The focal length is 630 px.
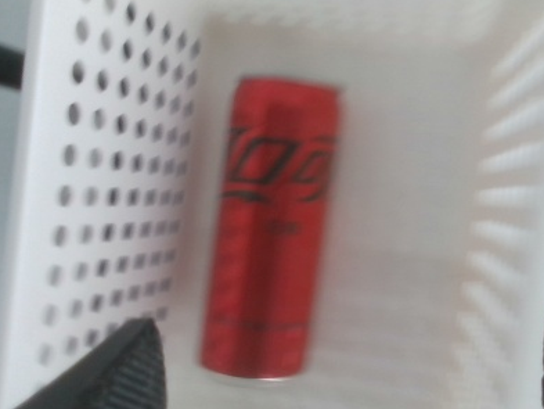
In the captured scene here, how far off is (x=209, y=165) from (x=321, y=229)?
84mm

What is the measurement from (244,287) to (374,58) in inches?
5.05

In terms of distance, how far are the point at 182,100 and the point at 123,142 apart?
5.1 centimetres

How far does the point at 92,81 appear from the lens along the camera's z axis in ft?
0.80

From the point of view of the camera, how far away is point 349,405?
302 millimetres

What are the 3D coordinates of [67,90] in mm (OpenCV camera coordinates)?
(-71, -40, 231)

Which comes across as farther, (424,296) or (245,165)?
(424,296)

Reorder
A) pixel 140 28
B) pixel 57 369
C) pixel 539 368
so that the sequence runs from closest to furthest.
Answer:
pixel 57 369 < pixel 140 28 < pixel 539 368

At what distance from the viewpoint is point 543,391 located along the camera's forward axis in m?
0.12

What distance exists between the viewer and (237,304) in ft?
0.85

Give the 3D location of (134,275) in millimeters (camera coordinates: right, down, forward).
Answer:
(-61, 32, 294)

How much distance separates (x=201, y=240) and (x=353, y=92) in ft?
0.35

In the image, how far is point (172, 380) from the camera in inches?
12.95

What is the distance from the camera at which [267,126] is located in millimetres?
255

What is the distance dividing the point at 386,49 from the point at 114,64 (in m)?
0.13

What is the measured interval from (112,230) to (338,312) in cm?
11.0

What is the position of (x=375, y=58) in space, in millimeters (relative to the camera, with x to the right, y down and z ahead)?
(50, -71, 301)

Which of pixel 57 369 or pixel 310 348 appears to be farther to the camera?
pixel 310 348

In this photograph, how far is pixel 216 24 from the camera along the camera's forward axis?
0.33m

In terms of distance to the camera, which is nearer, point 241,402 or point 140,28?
point 140,28

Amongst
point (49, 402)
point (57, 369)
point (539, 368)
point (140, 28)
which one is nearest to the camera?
point (49, 402)

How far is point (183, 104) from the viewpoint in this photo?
0.31 meters

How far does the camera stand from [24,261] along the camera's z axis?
0.22m
